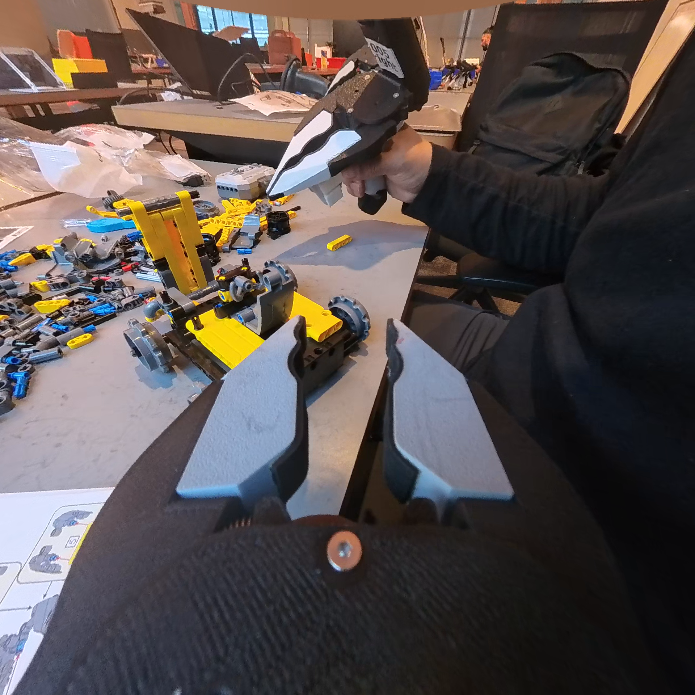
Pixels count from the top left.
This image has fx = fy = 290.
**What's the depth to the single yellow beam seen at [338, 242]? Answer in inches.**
13.8 in

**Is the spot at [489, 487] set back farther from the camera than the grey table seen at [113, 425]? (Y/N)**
N

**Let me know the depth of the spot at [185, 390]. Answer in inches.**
7.7 in

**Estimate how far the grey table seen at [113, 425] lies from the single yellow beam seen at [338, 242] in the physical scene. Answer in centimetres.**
27.9 cm

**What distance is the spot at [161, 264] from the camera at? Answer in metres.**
0.218 m

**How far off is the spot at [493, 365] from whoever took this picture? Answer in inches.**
8.4 in

